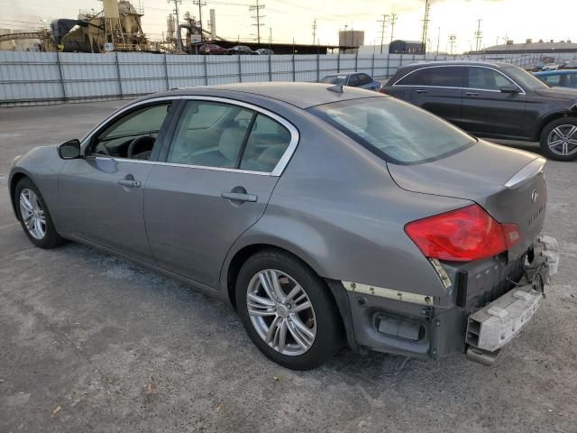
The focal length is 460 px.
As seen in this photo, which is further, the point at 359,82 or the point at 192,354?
the point at 359,82

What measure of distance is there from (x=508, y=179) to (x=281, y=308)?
4.56ft

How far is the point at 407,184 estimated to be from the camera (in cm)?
226

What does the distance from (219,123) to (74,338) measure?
1.71 meters

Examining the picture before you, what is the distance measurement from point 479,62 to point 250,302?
305 inches

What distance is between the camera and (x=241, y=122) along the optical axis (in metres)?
2.88

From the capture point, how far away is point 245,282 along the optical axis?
2736mm

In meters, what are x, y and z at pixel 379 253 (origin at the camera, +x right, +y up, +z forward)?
(0.42, -0.17, 2.16)

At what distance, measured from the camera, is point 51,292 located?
12.1 ft

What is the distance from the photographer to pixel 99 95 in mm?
24172

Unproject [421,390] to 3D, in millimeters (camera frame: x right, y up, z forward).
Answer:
(722, -942, 2508)

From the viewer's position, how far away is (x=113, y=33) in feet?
135

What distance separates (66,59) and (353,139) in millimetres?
24135

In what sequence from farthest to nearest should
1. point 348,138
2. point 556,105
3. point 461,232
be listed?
point 556,105
point 348,138
point 461,232

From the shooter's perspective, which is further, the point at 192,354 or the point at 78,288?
the point at 78,288

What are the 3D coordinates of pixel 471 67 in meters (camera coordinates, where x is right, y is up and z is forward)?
(3.44, 2.81, 8.70)

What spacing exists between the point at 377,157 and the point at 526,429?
4.93 feet

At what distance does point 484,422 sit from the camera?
2254mm

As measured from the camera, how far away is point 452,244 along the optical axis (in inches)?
80.6

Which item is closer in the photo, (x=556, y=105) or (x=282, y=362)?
(x=282, y=362)

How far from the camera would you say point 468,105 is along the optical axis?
8750mm

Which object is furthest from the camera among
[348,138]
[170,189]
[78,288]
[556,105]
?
[556,105]

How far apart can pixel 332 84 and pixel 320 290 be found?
176cm
